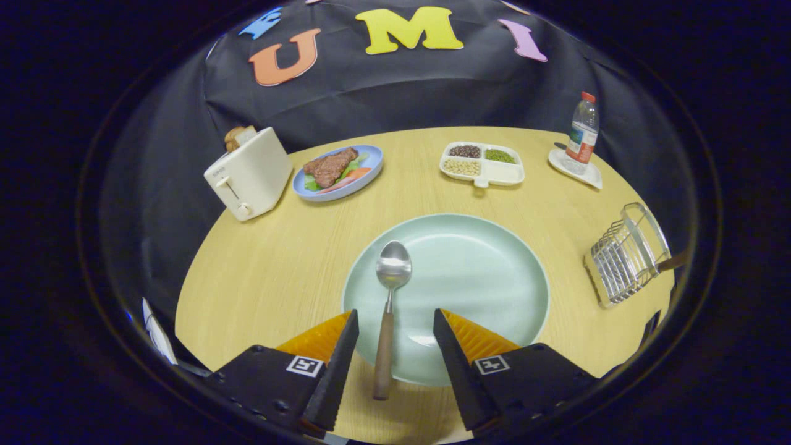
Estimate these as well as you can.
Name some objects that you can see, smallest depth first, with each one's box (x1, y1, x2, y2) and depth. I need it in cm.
1. light green plate: [342, 214, 549, 386], 19.9 cm
2. metal spoon: [373, 240, 412, 400], 20.9 cm
3. white toaster: [204, 127, 293, 221], 27.7 cm
4. white divided tray: [439, 142, 525, 188], 30.8 cm
5. cooked steak: [303, 147, 358, 188], 36.6 cm
6. blue oval plate: [292, 145, 383, 202], 39.2 cm

